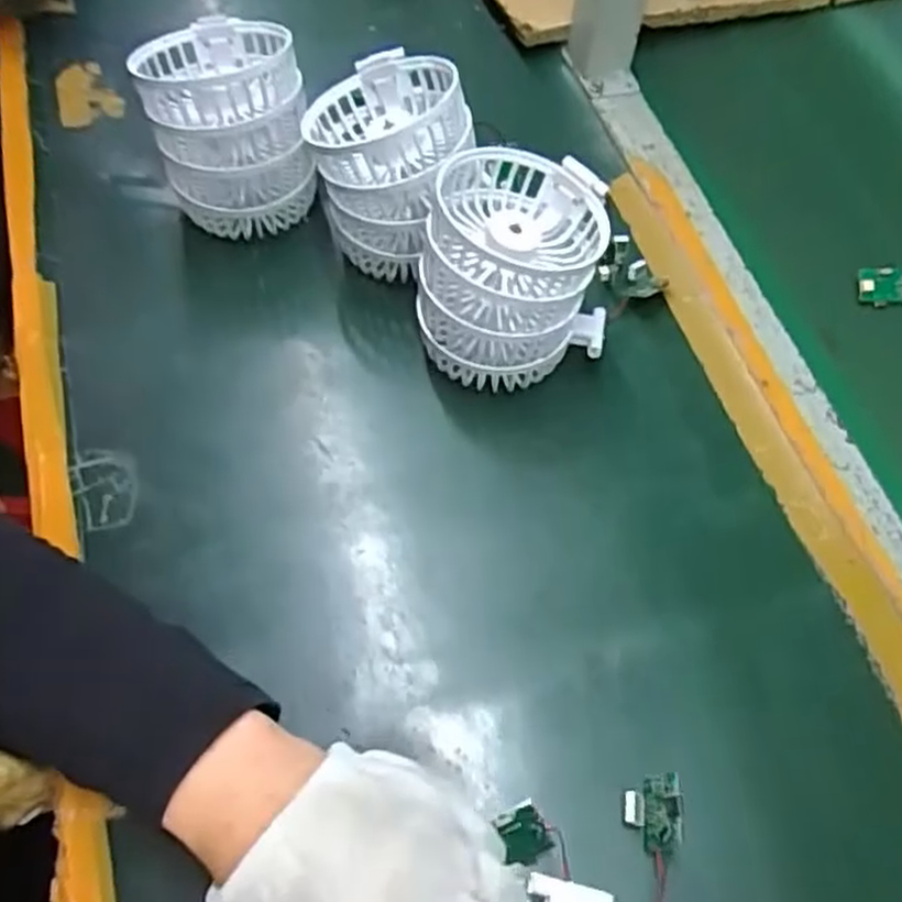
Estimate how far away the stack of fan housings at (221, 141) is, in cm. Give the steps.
Edge pixels: (201, 18), (275, 235)
Real size ~ 14.0 cm
Size in pixels = sqrt((275 - 201)**2 + (235 - 18)**2) = 229 px
Focal length ~ 820 px
Distance = focal length * real size / size in pixels = 820 * 14.0 / 229 = 50.1 cm
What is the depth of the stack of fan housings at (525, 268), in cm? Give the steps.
Edge pixels: (507, 147), (508, 392)
Real size ~ 13.6 cm
Size in pixels = sqrt((508 - 507)**2 + (392 - 147)**2) = 245 px
Distance = focal length * real size / size in pixels = 820 * 13.6 / 245 = 45.5 cm
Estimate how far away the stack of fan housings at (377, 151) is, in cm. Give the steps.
Edge pixels: (388, 50), (388, 283)
Real size ~ 13.9 cm
Size in pixels = 283 - 50 = 233 px
Distance = focal length * real size / size in pixels = 820 * 13.9 / 233 = 48.9 cm
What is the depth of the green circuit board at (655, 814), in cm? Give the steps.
Edge pixels: (654, 775), (654, 855)
Real size ~ 3.5 cm
Size in pixels = 855 - 775 = 80 px
Distance = focal length * real size / size in pixels = 820 * 3.5 / 80 = 35.9 cm
